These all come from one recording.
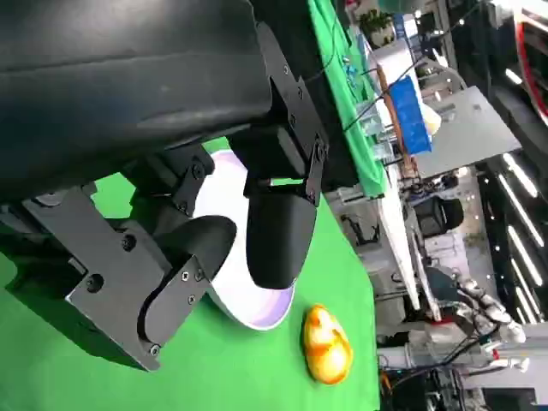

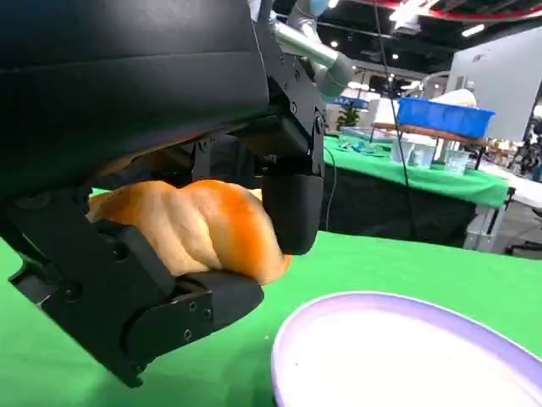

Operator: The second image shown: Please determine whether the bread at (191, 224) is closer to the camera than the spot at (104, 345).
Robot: No
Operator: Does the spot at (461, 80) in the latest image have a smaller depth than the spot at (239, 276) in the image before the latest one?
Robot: No
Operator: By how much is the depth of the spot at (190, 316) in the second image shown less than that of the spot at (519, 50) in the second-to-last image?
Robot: 475 centimetres
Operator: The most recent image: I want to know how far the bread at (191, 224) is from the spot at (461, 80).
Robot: 146 centimetres
